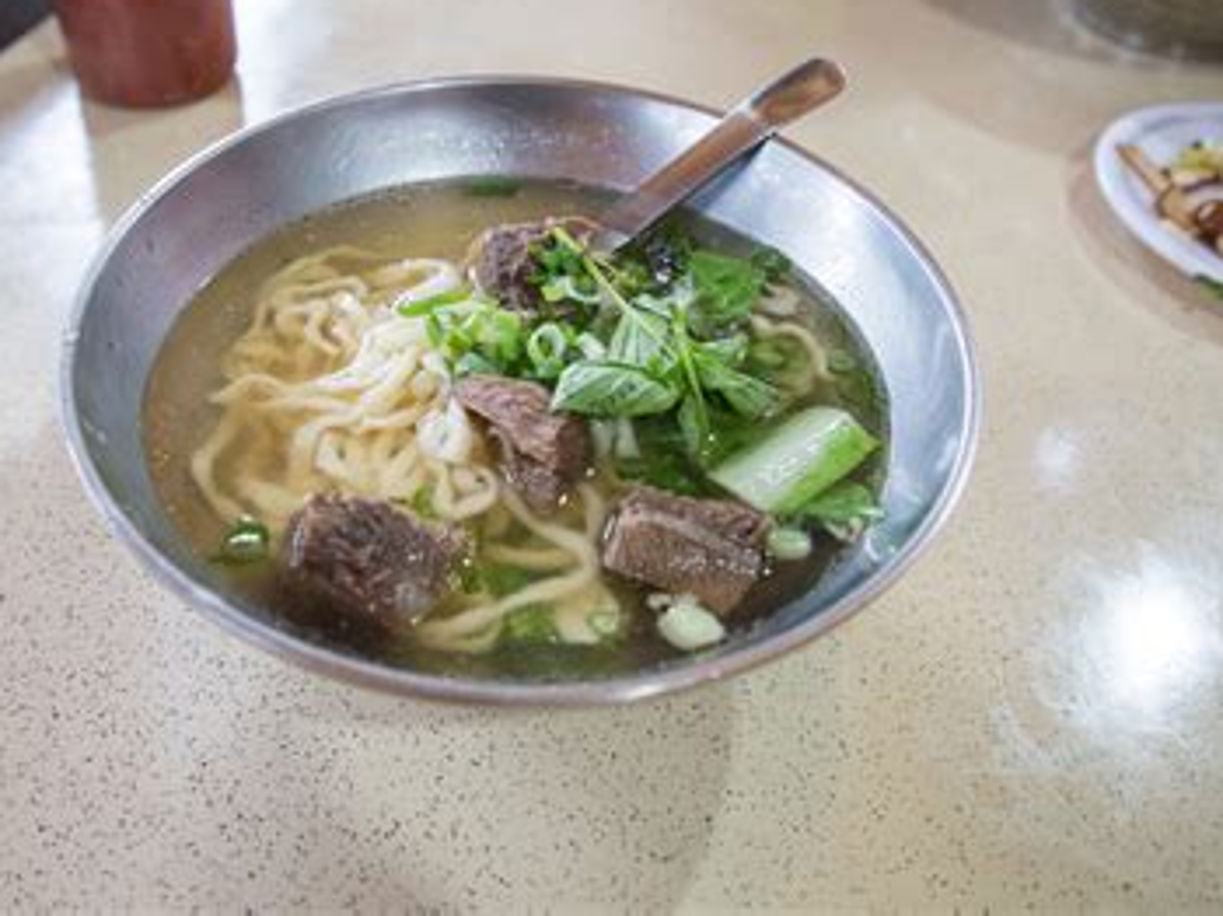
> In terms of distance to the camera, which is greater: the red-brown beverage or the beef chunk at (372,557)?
the red-brown beverage
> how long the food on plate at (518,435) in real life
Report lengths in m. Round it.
0.20 meters
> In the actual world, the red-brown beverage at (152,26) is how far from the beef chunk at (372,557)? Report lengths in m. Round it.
0.27 meters
